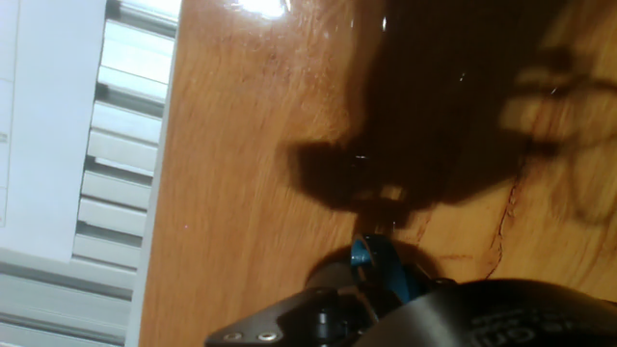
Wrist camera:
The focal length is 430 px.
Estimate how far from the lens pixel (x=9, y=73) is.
Approximately 25.3 centimetres.
